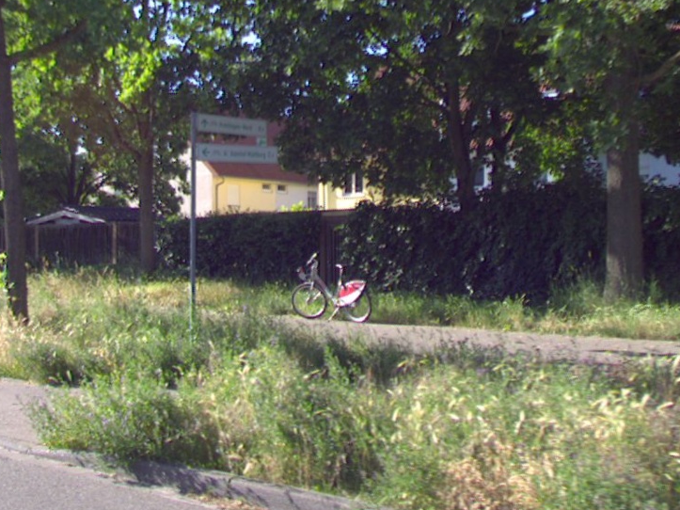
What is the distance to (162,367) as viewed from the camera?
374 inches

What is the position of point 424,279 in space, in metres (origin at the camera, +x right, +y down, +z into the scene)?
(1.85, 0.52, 21.46)

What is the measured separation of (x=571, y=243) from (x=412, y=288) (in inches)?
152

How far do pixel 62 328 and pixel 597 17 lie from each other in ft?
25.8

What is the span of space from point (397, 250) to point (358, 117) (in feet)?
12.5

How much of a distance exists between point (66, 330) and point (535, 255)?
11.3 m

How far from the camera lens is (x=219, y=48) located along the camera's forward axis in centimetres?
1416

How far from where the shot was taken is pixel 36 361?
32.0 ft

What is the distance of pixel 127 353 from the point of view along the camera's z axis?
9.91 meters

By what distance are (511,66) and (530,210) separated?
316 cm

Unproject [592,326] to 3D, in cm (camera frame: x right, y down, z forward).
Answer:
(374, 103, 1475)

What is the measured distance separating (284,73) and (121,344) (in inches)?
397

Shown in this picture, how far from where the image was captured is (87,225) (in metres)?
29.7

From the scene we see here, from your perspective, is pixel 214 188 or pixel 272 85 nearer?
pixel 272 85

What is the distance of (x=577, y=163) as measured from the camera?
24364 millimetres

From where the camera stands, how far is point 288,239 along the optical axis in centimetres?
2374

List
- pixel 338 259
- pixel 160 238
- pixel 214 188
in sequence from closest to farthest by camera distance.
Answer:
pixel 338 259 < pixel 160 238 < pixel 214 188

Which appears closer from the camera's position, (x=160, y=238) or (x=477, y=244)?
(x=477, y=244)

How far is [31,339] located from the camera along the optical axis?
10718mm

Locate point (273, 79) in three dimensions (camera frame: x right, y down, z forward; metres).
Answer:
(-1.39, -3.46, 18.90)

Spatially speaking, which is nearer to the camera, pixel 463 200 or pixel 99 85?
pixel 463 200

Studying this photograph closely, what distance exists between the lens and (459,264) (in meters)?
21.1

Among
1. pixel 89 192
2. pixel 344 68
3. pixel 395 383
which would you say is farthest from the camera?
pixel 89 192
